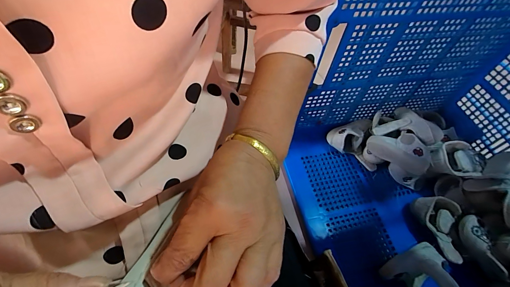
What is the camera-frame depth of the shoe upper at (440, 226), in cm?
62.1
